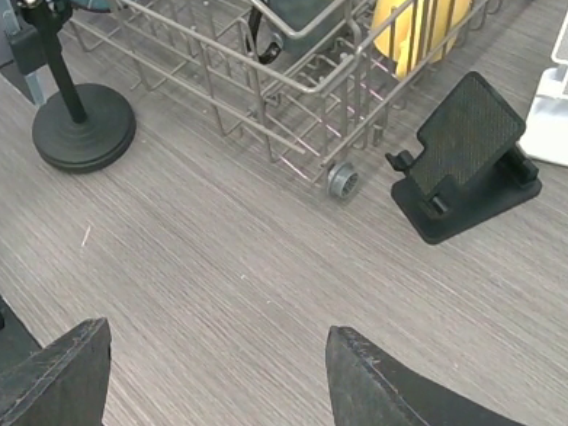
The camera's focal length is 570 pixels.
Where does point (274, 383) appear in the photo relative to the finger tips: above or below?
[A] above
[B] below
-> B
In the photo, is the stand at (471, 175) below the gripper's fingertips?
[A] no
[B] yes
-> A
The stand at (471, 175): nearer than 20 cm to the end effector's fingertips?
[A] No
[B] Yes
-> A
